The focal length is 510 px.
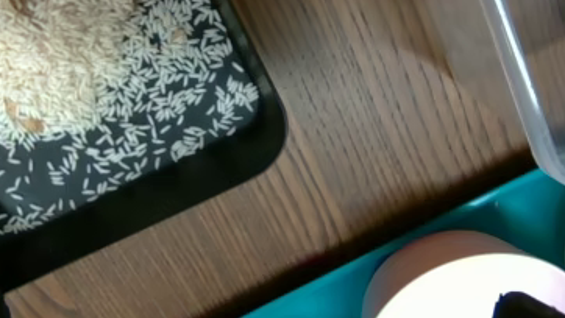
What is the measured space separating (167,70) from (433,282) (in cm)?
19.0

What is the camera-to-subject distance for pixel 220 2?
0.759 ft

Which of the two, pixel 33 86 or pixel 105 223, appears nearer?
pixel 33 86

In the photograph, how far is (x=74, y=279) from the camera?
0.285 metres

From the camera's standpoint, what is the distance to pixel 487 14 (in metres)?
0.151

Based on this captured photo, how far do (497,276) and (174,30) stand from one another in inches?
8.91

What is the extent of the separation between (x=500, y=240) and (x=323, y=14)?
0.487ft

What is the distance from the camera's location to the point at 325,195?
0.280 metres

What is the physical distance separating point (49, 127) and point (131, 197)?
5.4 centimetres

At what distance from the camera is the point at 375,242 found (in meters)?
0.295

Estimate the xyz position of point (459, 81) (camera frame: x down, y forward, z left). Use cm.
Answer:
(-4.0, 26.4, -9.0)

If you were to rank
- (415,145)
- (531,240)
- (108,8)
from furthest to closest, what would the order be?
(531,240)
(415,145)
(108,8)

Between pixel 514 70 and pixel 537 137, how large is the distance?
25 millimetres

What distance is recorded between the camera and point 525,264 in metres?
0.257

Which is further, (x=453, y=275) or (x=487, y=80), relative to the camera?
(x=453, y=275)

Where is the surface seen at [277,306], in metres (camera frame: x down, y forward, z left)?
(0.084, 0.294, 0.004)

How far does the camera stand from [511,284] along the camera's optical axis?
30.2 centimetres

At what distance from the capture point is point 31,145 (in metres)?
0.248

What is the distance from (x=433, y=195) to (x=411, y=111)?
2.05 inches

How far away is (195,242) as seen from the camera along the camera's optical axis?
0.283 meters

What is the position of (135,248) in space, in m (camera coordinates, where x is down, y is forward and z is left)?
(0.050, 0.281, 0.083)

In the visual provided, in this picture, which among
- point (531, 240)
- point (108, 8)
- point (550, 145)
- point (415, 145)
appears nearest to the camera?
point (550, 145)

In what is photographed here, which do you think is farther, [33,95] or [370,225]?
[370,225]
